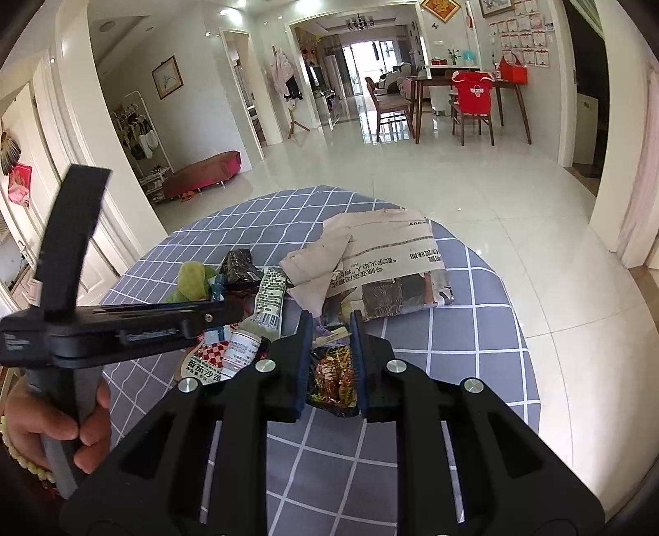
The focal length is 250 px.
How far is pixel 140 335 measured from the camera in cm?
8.2

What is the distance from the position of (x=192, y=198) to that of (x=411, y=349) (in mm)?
3261

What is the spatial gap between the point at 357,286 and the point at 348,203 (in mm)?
151

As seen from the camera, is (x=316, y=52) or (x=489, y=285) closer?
(x=489, y=285)

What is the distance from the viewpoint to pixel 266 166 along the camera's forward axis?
9.525 ft

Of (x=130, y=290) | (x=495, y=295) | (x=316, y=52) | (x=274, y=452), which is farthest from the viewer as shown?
(x=316, y=52)

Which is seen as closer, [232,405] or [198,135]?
[232,405]

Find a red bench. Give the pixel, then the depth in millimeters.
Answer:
[202, 172], 2686 millimeters

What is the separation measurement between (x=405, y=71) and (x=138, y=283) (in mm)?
4862

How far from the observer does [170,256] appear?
33.4 centimetres

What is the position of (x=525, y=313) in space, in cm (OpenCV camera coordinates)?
(78.8, 23.7, 78.7)

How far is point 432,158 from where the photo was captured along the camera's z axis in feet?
6.70

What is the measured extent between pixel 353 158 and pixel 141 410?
2.56 metres

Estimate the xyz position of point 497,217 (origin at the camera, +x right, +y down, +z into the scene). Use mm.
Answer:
(987, -222, 1263)

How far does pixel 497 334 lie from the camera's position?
14.1cm

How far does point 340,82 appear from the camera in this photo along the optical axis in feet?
13.42

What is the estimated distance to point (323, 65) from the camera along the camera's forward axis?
3.87 meters

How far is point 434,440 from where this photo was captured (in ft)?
0.15

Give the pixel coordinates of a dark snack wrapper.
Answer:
(333, 374)
